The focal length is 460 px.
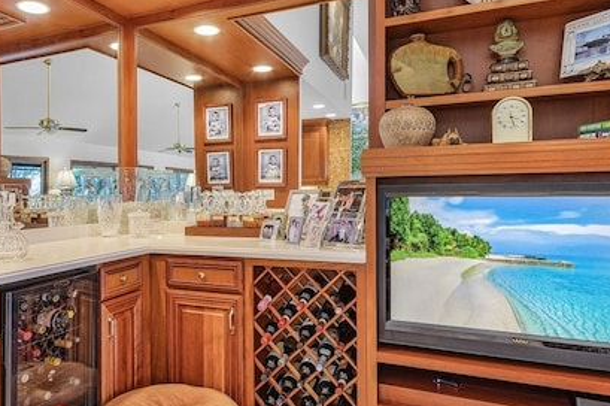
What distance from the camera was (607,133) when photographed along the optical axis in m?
1.82

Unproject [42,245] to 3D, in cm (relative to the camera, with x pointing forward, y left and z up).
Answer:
(226, 138, -22)

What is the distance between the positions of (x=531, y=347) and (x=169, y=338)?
1582 millimetres

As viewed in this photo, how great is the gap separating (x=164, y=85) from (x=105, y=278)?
1.67 metres

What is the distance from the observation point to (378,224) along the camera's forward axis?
6.64 ft

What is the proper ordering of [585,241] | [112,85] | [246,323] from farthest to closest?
[112,85] → [246,323] → [585,241]

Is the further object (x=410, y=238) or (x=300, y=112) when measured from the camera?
(x=300, y=112)

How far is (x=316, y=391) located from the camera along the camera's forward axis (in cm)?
224

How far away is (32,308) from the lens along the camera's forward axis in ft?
5.43

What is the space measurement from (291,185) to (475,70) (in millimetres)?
1400

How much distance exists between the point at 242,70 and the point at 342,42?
771mm

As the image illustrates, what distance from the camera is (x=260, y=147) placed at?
128 inches

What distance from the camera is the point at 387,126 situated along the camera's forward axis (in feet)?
6.76

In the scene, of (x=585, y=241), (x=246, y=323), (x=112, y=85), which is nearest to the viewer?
(x=585, y=241)

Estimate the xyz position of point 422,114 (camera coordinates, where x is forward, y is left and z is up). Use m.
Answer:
(2.05, -0.49, 0.38)

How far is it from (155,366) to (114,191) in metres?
1.12

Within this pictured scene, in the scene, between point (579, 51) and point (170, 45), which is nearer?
point (579, 51)

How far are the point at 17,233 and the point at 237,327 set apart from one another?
1.08 m

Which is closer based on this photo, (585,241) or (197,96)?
(585,241)

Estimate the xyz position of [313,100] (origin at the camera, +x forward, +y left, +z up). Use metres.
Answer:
(3.26, -0.05, 0.72)

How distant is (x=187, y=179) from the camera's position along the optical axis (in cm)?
318

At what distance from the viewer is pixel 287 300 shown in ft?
7.41

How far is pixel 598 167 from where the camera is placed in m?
1.74
